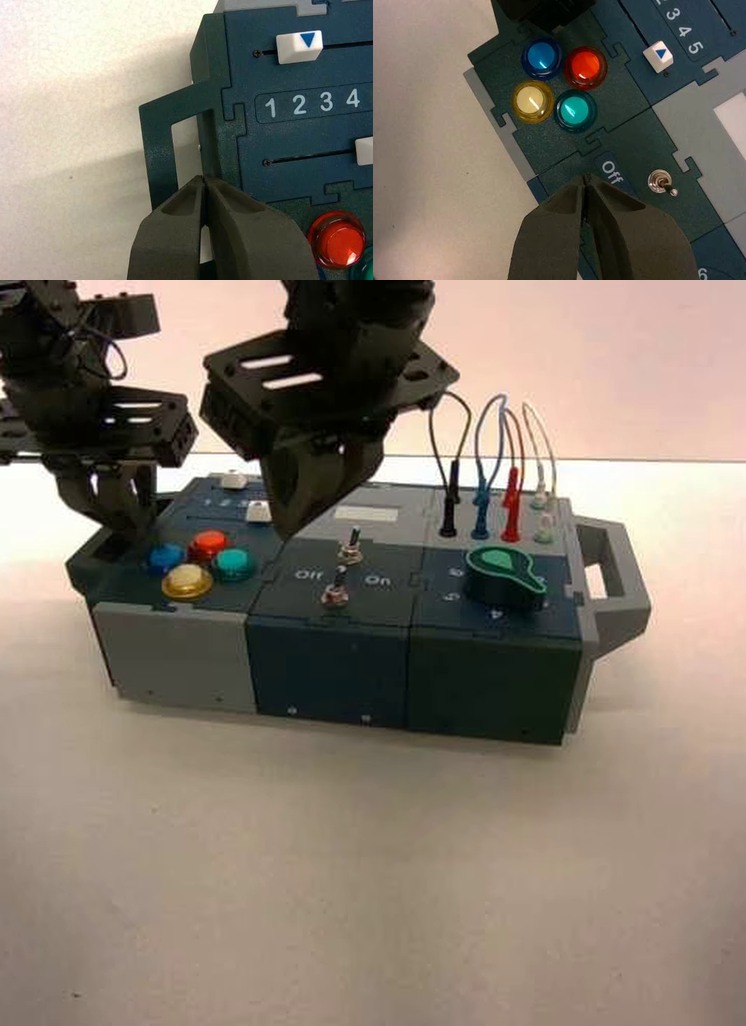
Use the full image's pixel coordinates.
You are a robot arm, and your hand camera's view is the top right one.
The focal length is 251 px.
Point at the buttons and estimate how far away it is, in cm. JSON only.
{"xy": [574, 110], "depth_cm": 17.7}
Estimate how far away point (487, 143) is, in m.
0.278
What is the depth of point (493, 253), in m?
0.275
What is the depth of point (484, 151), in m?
0.279
